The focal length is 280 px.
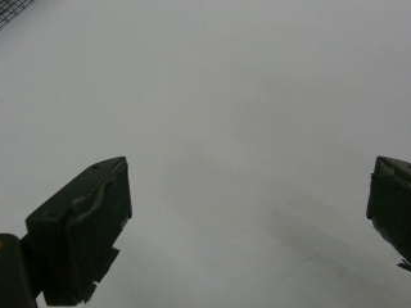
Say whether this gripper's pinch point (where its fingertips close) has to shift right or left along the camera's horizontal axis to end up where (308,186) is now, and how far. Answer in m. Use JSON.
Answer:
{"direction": "right", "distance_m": 0.040}

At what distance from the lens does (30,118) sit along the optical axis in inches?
9.53

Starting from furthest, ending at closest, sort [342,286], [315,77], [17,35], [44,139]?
[17,35], [44,139], [315,77], [342,286]

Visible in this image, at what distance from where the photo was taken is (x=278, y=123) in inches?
6.88

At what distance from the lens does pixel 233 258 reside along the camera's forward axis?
143 mm

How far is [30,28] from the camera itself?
0.32 metres

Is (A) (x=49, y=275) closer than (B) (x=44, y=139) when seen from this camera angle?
Yes

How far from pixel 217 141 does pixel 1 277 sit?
13.8cm

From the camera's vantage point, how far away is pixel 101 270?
76 mm

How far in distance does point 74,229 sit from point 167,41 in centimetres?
21.5

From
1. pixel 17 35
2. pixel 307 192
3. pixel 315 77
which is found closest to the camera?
pixel 307 192

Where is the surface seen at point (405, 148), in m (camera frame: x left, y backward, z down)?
(-0.109, -0.144, -0.003)

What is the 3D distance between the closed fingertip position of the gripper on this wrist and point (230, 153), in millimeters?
63

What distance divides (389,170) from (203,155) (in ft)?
0.38

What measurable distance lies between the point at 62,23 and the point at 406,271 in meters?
0.36

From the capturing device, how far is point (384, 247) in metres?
0.12

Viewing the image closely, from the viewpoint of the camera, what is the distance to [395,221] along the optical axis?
0.251ft

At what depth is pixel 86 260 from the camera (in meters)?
0.07

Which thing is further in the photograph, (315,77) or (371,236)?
(315,77)

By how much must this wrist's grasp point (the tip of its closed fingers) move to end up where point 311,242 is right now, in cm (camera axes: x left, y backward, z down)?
(-3.6, -2.4, 3.7)

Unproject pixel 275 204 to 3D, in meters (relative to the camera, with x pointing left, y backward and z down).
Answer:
(-0.038, -0.150, 0.028)

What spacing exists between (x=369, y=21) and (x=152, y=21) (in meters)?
0.19

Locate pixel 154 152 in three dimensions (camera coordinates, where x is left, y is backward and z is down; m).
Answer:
(0.034, -0.191, -0.001)

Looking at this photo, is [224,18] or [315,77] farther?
[224,18]

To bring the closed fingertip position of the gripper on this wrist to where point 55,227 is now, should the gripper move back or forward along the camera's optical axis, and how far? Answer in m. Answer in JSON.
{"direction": "back", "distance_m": 0.049}

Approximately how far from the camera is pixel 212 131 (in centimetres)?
18.6

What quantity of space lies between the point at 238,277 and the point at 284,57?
0.504ft
